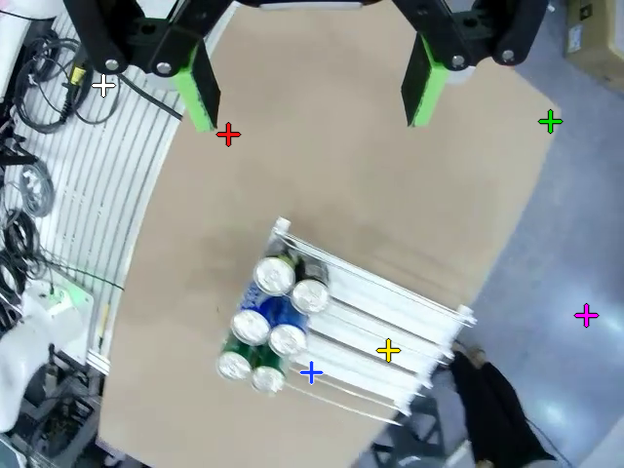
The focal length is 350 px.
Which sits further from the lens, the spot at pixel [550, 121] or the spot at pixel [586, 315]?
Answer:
The spot at pixel [586, 315].
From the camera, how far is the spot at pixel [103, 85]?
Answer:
0.649 m.
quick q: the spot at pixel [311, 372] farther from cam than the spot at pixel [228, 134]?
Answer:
Yep.
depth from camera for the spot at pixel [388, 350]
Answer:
0.609 m.
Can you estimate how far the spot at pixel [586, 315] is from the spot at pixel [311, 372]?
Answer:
1.841 m.
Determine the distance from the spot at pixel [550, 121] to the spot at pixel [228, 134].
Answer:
0.576 m.
